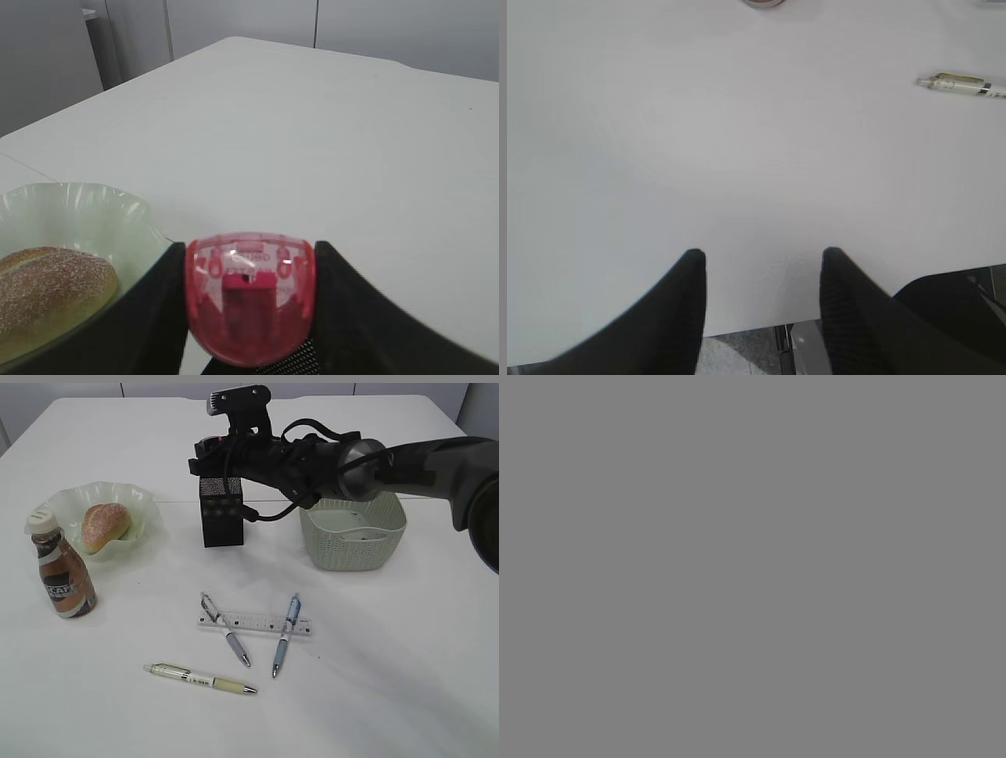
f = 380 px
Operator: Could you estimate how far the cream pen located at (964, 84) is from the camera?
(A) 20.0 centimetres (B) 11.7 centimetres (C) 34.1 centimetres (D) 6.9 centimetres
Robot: C
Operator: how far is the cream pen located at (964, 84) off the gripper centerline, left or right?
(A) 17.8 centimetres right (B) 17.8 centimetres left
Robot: A
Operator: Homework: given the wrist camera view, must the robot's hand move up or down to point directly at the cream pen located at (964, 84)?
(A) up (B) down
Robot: A
